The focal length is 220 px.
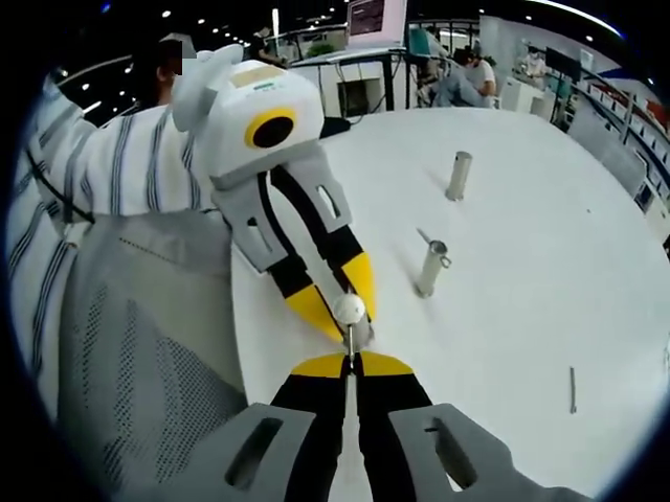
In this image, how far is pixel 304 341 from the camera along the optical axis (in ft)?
0.580

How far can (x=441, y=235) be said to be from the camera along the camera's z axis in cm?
22.6

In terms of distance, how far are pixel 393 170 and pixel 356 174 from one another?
54 millimetres

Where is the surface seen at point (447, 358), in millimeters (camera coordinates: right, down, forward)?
(82, 83, 152)

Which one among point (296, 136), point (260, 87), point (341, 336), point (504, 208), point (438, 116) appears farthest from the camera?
point (438, 116)

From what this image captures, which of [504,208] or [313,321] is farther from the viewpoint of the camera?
[504,208]

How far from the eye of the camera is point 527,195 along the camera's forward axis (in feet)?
0.827

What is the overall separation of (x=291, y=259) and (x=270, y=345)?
0.303 feet

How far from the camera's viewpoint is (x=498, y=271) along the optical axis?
0.190 m

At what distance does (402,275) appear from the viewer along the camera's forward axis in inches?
8.02

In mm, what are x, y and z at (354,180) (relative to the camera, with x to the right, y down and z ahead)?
(12, -106, 302)

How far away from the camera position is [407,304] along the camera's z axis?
186 mm

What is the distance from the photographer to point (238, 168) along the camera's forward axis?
0.101 metres

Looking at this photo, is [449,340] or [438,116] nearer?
[449,340]

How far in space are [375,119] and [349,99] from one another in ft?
6.309

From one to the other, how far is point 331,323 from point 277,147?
11.4 centimetres

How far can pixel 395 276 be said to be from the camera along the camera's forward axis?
0.204 meters
